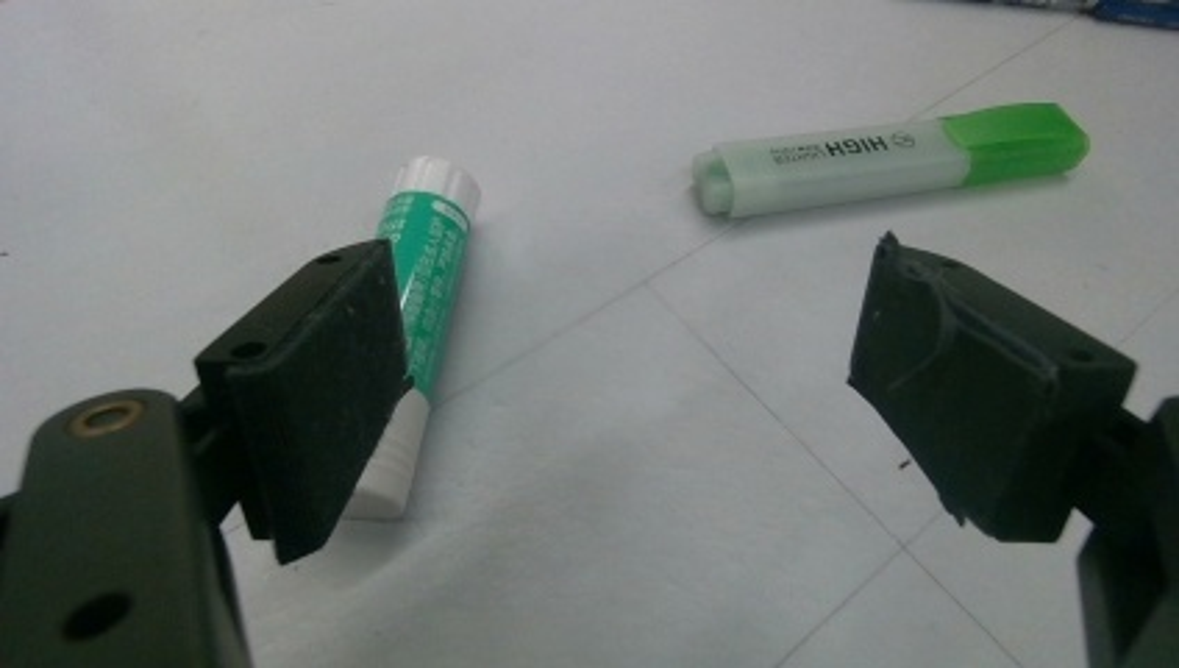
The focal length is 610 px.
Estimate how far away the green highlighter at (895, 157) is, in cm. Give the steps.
Physical size ≈ 12.1 cm
Endpoints: (697, 184), (1083, 133)
Apparent size = √((1083 − 697)² + (184 − 133)²) = 389 px
Depth = focal length × physical size ÷ apparent size = 610 × 12.1 ÷ 389 = 19.0 cm
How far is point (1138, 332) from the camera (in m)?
0.161
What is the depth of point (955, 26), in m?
0.238
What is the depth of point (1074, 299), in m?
0.167
